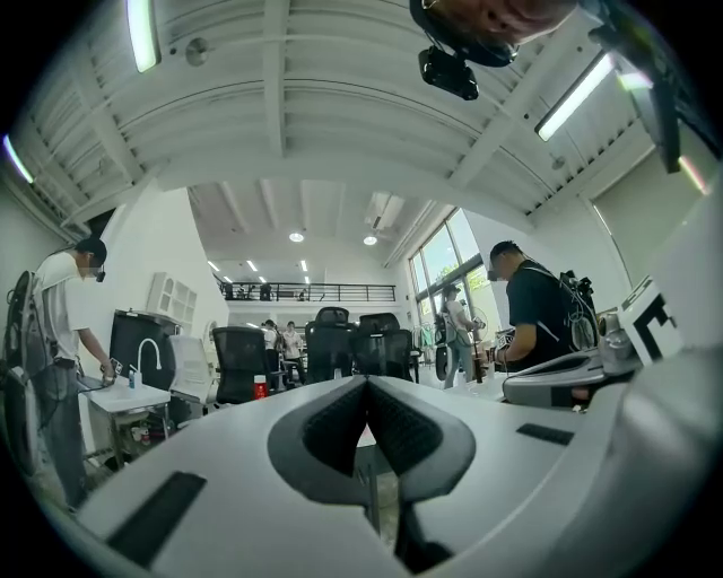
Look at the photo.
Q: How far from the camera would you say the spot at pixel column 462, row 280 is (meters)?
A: 4.02 meters.
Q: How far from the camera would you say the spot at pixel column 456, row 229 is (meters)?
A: 4.06 meters.
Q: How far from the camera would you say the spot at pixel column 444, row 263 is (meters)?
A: 4.67 meters.
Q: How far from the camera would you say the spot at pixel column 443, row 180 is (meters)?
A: 1.63 meters.
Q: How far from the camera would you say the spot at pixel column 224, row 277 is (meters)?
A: 5.38 meters.
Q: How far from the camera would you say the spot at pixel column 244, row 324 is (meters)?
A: 5.02 meters.
